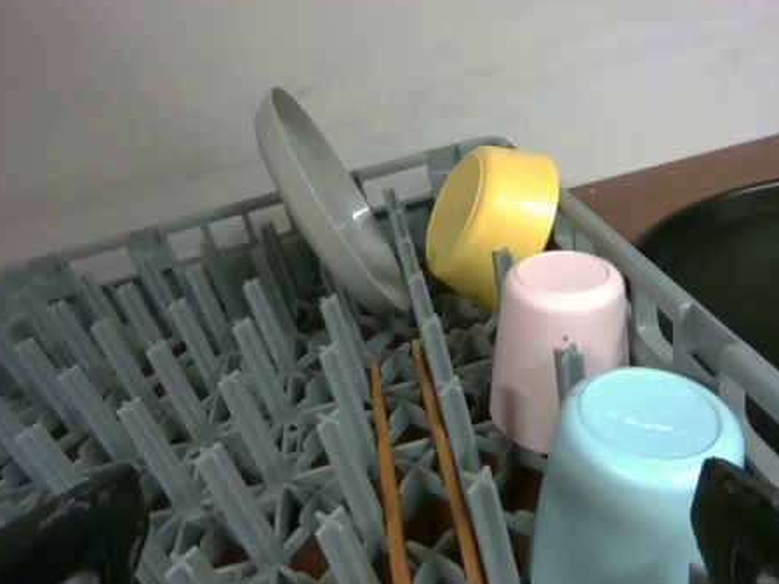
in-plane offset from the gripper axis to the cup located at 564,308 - Right: 63 millimeters, then down: 45 millimeters.
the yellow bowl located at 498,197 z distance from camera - 354 millimeters.
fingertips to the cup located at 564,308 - 172 millimeters.
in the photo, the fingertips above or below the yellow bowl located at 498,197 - Below.
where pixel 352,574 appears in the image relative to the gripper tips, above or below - Below.
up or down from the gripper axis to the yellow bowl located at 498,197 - Down.
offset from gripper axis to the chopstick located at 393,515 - Left: 14 millimeters, then down: 146 millimeters.
